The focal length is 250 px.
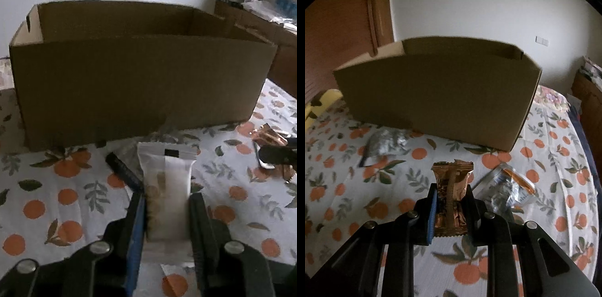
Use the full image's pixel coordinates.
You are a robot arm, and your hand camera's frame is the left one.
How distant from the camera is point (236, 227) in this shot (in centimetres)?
20.9

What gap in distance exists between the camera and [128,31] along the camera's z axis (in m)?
0.418

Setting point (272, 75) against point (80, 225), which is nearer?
point (80, 225)

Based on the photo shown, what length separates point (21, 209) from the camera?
199 mm

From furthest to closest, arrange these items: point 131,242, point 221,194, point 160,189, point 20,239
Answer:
1. point 221,194
2. point 20,239
3. point 160,189
4. point 131,242

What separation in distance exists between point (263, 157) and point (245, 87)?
109 mm

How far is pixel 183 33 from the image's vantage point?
1.488ft

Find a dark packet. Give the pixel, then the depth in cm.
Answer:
[124,169], 24.9 cm

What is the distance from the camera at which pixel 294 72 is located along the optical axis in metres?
1.364

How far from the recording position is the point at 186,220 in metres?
0.112

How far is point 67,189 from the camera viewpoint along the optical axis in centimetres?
22.4

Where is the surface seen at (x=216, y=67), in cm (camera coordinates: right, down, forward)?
(7.6, -9.2, 25.8)

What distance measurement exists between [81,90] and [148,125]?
0.093m

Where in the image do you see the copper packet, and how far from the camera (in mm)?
(267, 135), 263 mm

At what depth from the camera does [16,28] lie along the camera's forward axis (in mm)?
1528

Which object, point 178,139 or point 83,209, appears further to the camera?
point 178,139

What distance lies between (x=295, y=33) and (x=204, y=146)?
151.4 cm

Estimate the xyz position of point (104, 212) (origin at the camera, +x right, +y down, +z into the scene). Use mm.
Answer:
(-39, 57, 211)

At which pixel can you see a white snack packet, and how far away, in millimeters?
(166, 189), 119 millimeters

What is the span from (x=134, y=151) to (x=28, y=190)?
117mm

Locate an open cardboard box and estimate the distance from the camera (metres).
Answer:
[140,81], 0.240 metres
